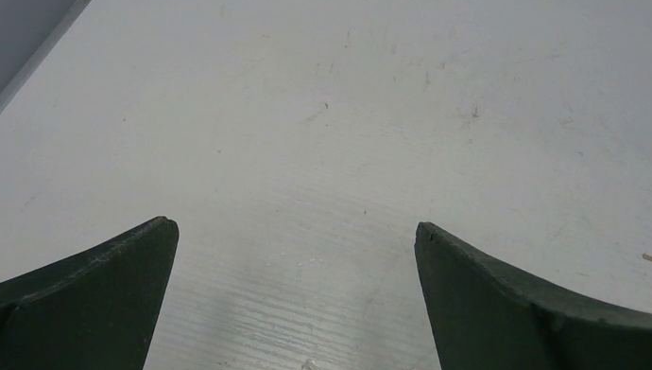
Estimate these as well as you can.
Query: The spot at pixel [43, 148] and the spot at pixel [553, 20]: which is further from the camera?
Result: Ranking the spot at pixel [43, 148] and the spot at pixel [553, 20] by depth, the farther comes out as the spot at pixel [553, 20].
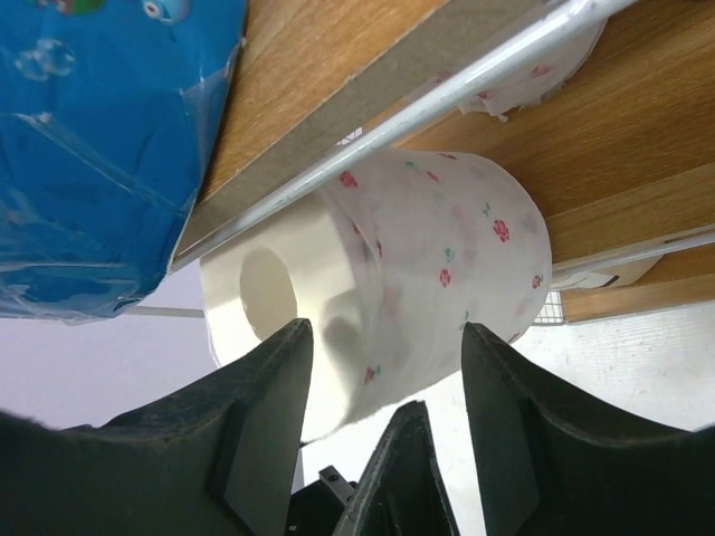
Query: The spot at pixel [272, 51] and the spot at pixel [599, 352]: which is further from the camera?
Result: Ranking the spot at pixel [272, 51] and the spot at pixel [599, 352] by depth, the farther comes out as the spot at pixel [599, 352].
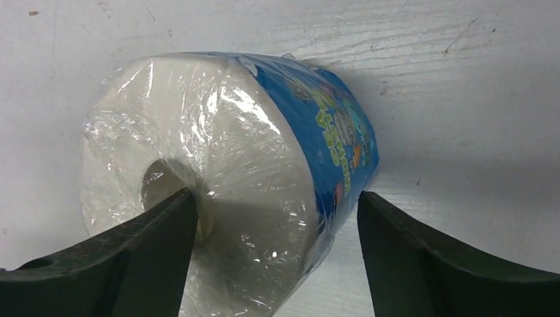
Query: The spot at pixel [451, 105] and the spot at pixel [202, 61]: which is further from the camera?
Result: Ranking the spot at pixel [451, 105] and the spot at pixel [202, 61] by depth, the farther comes out as the spot at pixel [451, 105].
